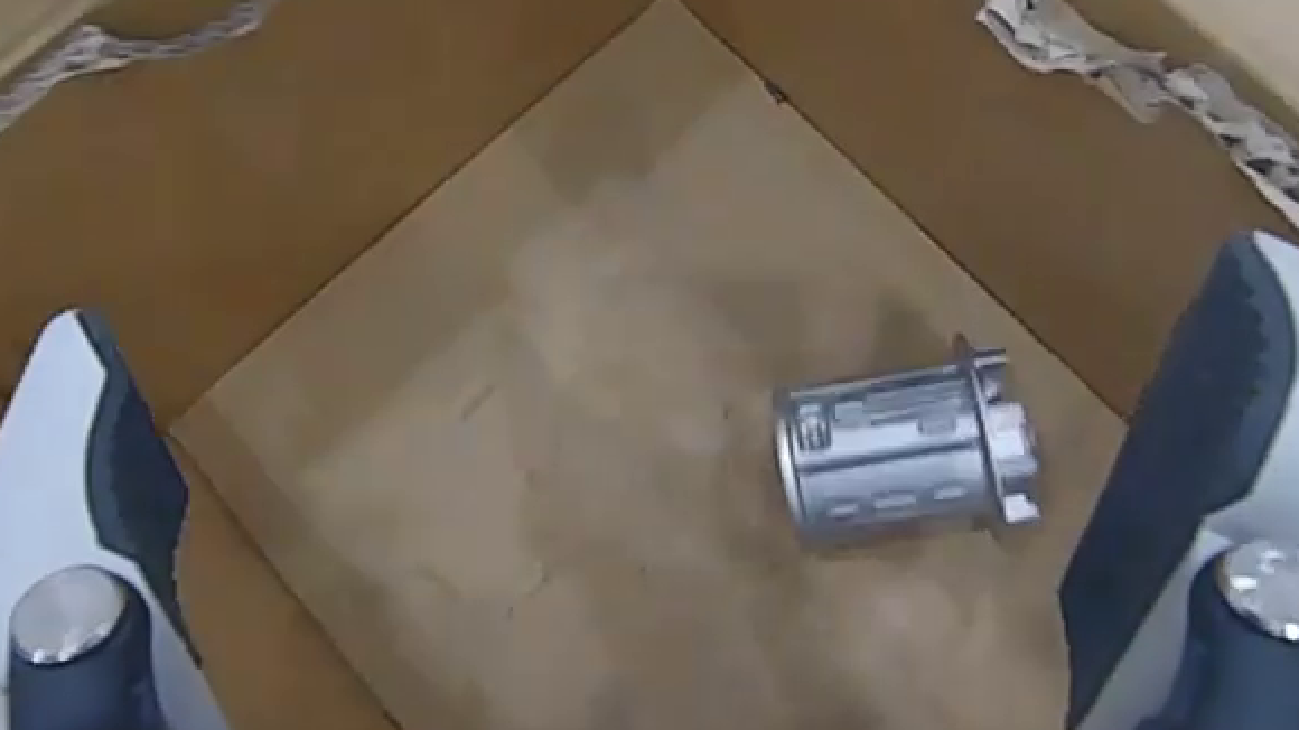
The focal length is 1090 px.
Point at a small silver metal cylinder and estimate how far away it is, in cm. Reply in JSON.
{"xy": [892, 462], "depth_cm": 29.1}
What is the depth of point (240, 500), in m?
0.331
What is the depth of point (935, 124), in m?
0.276
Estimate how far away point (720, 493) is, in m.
0.318
